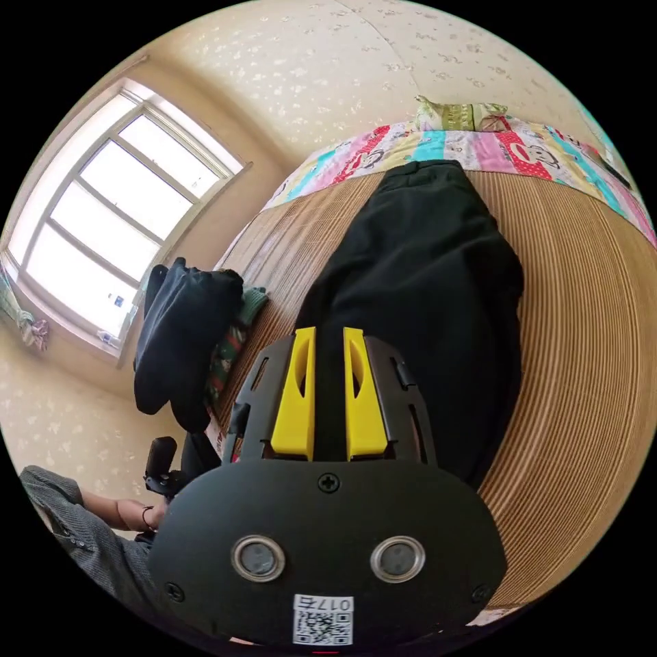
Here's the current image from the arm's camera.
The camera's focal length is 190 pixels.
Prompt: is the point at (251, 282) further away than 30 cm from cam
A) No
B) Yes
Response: B)

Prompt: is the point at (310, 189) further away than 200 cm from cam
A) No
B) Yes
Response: A)

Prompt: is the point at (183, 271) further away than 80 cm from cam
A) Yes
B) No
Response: B)

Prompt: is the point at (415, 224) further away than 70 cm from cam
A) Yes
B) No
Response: B)

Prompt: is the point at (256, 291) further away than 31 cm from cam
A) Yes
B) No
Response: A)

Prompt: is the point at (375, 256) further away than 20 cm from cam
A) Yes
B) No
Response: A)

